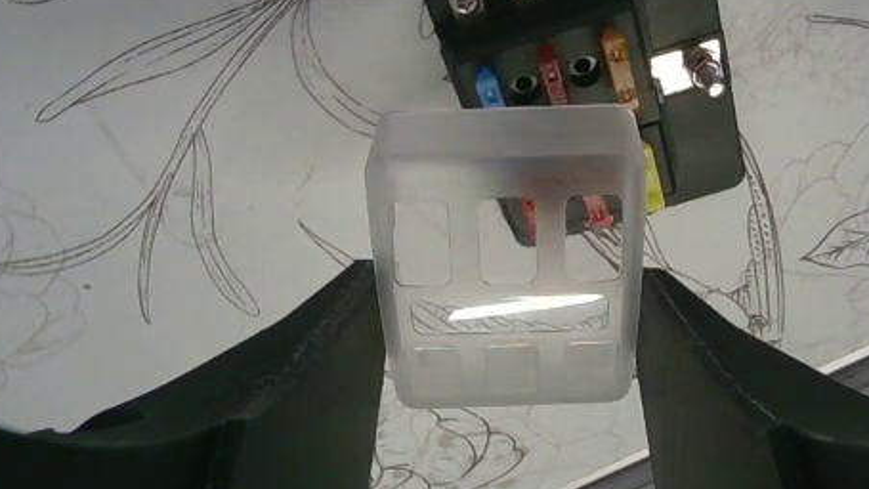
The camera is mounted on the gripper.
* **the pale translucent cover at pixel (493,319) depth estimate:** 5.7 inches
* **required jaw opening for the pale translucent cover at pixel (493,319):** 2.0 inches
